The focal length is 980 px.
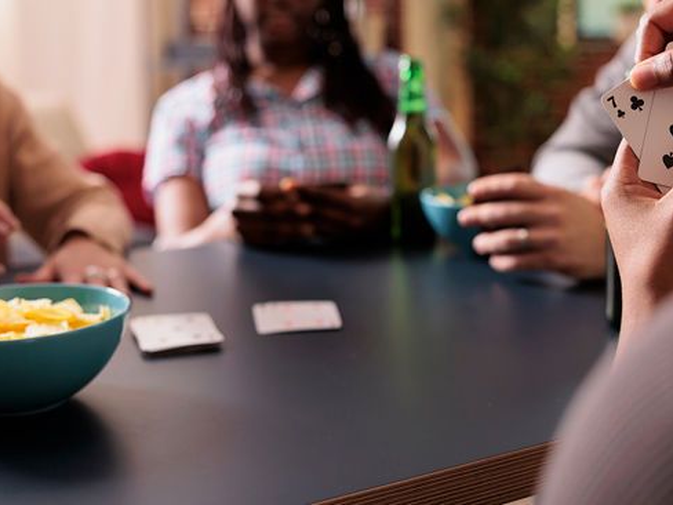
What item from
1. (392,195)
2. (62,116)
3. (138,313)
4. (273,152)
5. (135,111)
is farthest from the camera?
(135,111)

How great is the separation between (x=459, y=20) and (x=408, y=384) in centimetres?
480

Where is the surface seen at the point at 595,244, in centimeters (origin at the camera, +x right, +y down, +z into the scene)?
(35, -1, 132)

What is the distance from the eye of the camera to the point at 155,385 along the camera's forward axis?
96cm

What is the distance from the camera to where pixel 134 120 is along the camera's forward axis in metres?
4.40

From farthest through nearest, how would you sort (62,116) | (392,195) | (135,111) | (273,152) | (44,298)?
1. (135,111)
2. (62,116)
3. (273,152)
4. (392,195)
5. (44,298)

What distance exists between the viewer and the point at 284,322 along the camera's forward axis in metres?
1.16

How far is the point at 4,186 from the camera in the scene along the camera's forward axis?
1802 mm

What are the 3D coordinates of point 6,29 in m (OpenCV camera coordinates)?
(-1.30, -0.88, 3.89)

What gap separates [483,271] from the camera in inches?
55.6

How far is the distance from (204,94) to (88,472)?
5.41 feet

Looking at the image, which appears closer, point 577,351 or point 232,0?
point 577,351

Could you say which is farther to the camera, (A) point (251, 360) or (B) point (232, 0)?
(B) point (232, 0)

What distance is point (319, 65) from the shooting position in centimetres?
238

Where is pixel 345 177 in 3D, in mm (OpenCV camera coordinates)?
(21, -174, 2283)

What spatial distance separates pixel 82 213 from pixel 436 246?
57 cm

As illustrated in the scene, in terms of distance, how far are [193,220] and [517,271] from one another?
3.33ft

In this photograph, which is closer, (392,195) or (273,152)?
(392,195)

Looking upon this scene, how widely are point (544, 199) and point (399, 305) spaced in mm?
275

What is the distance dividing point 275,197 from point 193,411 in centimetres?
75

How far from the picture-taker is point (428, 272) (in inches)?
55.5

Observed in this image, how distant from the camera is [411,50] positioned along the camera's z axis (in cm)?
538

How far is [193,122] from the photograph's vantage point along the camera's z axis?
90.1 inches
